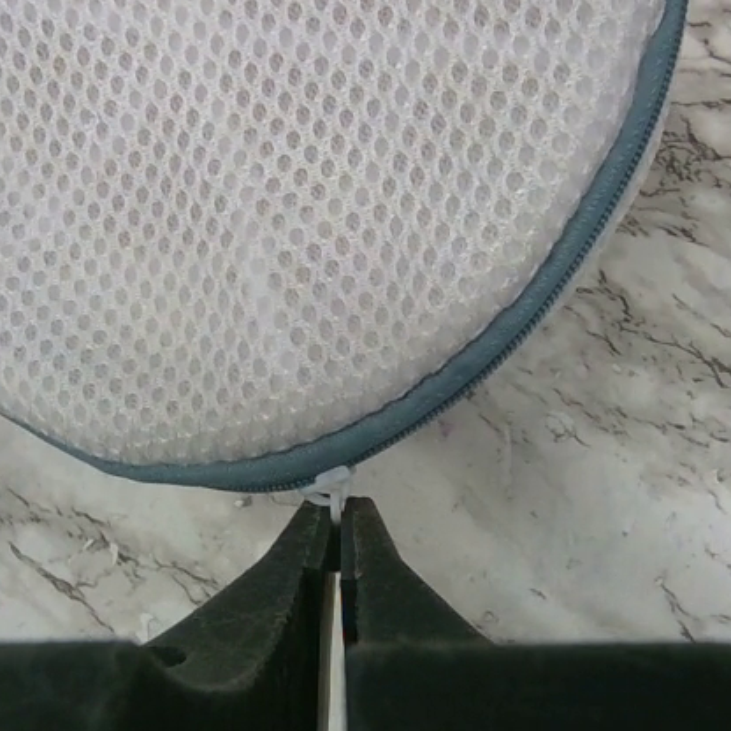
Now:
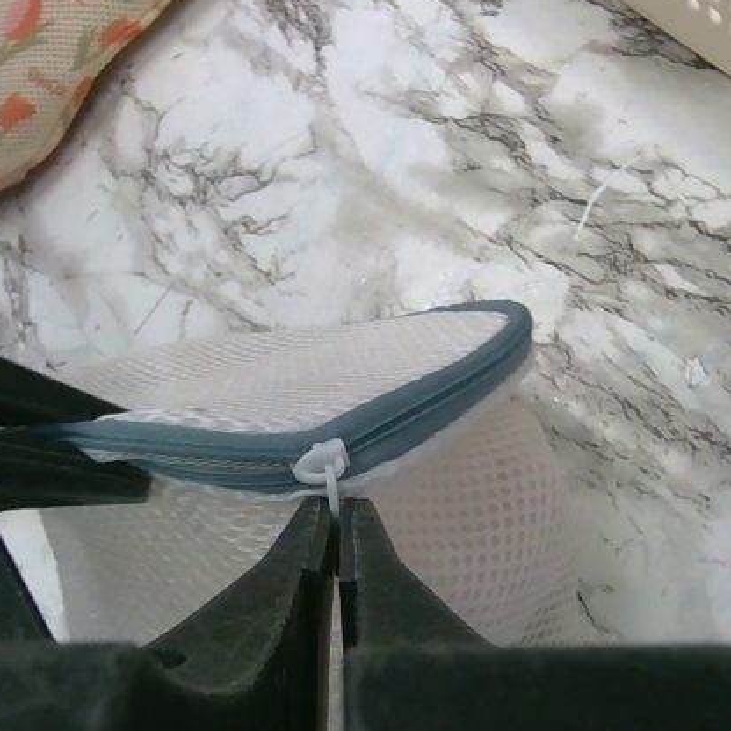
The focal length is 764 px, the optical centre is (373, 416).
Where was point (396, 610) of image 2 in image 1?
on the gripper
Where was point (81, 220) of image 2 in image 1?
out of view
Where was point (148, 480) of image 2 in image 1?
out of view
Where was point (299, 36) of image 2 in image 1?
out of view
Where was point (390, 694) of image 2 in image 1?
on the gripper
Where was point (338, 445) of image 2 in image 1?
moved
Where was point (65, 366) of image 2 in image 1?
out of view
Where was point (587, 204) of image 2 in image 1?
hidden
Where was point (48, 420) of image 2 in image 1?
moved
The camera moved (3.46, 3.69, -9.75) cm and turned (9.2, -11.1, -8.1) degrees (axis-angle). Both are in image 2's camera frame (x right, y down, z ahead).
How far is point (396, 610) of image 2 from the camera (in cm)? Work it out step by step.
In image 1: it moves with the camera, so can't triangulate
Depth by eye ≈ 8.8 cm
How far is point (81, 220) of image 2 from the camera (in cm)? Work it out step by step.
In image 1: out of view, so can't triangulate
Depth by eye ≈ 42.5 cm
